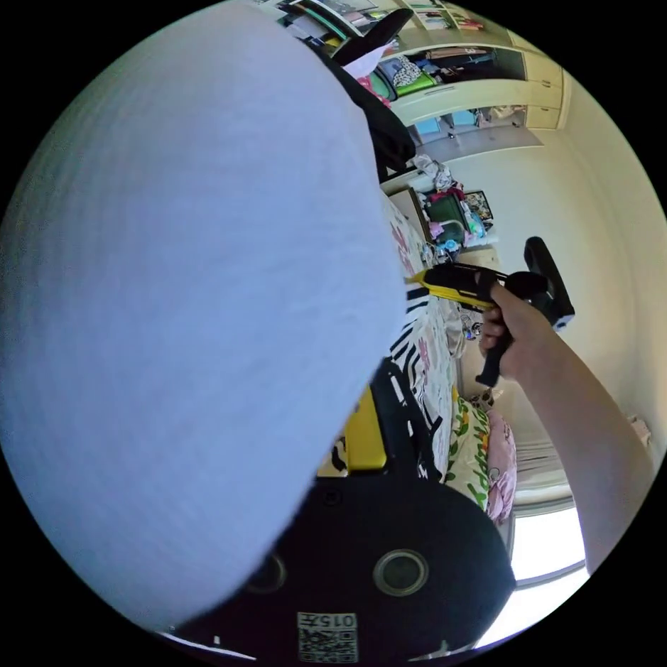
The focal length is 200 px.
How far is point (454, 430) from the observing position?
1.039 metres

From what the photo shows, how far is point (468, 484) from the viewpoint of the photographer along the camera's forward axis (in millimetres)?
748

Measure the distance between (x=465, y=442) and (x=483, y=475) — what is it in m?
0.254

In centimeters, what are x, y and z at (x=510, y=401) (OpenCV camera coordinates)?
(177.2, 66.6, 144.5)

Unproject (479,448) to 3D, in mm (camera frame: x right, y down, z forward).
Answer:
(958, 744, 956)

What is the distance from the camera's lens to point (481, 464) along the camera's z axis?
2.800 feet

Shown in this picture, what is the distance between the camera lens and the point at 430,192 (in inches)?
58.57

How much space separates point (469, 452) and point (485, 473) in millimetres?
181

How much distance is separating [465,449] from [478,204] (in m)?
2.007

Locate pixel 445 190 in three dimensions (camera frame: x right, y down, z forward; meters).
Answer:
(1.025, -1.332, 1.387)

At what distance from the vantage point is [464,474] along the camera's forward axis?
80.3 centimetres

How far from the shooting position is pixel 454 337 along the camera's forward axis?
125.0 cm

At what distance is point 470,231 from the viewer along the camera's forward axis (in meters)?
1.313

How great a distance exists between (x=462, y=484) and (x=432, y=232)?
180.0 cm

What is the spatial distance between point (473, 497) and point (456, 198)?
7.137 ft

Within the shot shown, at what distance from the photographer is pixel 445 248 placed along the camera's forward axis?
4.748 feet

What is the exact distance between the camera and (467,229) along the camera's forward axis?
1.304 m
